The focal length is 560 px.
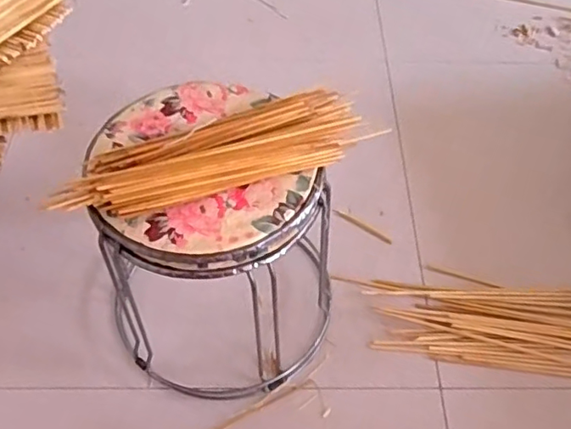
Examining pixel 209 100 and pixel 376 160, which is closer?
pixel 209 100

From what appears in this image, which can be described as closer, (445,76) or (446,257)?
(446,257)

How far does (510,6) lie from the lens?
1474mm

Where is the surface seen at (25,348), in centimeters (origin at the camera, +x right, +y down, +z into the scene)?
(-41.5, 21.6, 88.4)

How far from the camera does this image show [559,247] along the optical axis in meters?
0.989

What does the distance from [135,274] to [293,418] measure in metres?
0.364

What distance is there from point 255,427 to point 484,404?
351 mm

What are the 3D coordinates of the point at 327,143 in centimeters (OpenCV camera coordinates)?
(5.1, -8.0, 67.8)

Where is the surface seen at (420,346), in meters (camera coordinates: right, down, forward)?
(0.216, 0.212, 0.883)

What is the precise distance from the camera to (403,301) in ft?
3.100

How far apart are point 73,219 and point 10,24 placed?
0.373m

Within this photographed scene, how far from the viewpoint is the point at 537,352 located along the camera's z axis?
0.877 metres

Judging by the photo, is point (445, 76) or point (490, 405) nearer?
point (490, 405)

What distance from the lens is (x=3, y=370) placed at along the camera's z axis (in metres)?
0.864

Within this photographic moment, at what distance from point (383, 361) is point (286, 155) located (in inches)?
15.57

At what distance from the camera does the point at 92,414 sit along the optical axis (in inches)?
31.91

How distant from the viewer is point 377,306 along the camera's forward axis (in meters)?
0.940

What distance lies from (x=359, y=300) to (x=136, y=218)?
1.492ft

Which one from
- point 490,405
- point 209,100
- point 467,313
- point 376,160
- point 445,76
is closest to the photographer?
point 209,100

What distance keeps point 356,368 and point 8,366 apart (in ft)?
1.797

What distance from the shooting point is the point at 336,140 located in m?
0.683

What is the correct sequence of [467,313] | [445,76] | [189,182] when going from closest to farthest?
[189,182] → [467,313] → [445,76]

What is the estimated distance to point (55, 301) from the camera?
0.929 metres
